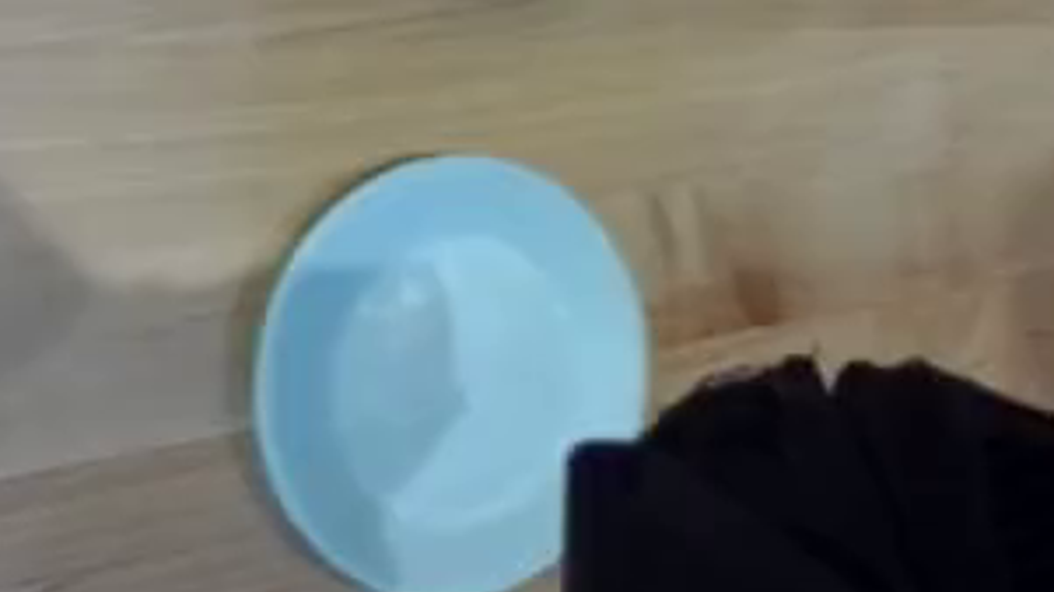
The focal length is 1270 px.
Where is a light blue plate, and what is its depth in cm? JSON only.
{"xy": [442, 369], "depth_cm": 32.9}
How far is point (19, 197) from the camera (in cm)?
27.3
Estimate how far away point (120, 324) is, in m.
0.287
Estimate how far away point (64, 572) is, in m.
0.283
